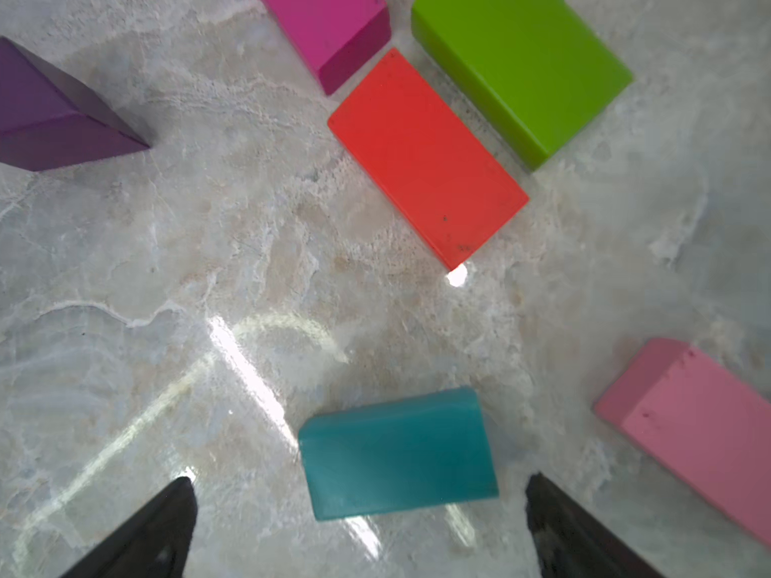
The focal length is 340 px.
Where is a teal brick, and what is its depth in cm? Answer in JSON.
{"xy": [398, 452], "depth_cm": 10.9}
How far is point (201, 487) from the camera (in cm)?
13.8
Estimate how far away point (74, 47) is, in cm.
14.1
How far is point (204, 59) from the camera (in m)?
0.13
